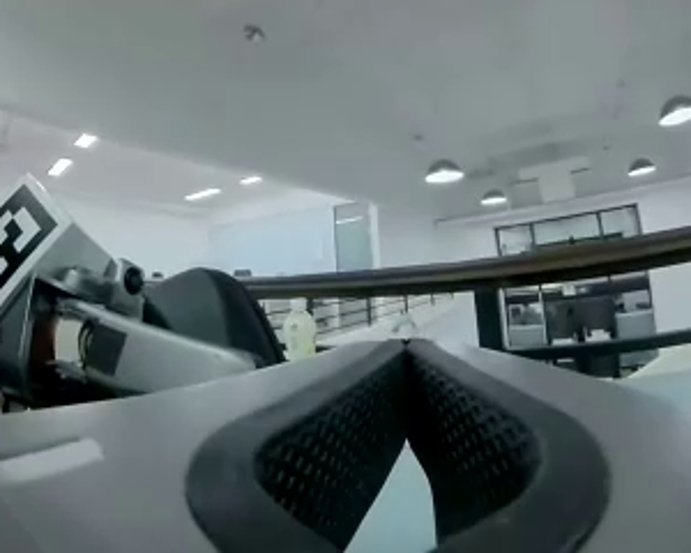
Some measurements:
please estimate depth for the point at (503,56)
Answer in metres. -> 3.27 m
Would the point at (641,21) be farther from the viewpoint than the point at (431,95)? True or false? -> false
Report the depth difference of the point at (652,102) with respect to the point at (261,21). Answer in metres. -> 0.85 m
Which has the larger distance to the camera, the point at (418,473) or the point at (581,28)? -> the point at (581,28)
